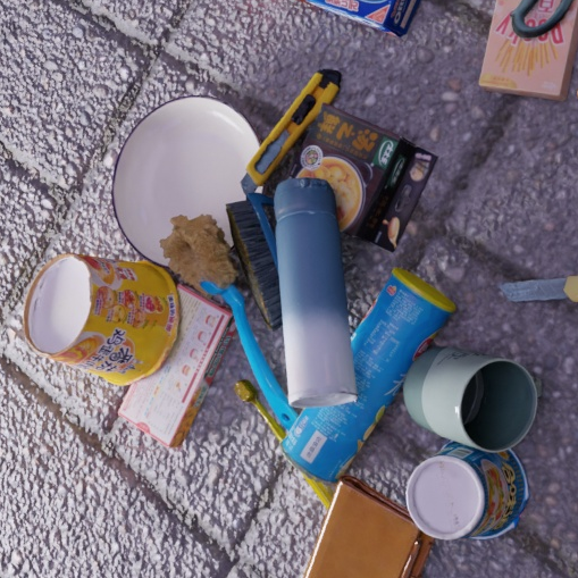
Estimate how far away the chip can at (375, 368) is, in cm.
101.0
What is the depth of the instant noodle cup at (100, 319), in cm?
109.8
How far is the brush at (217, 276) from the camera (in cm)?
105.9
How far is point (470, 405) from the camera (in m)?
0.912
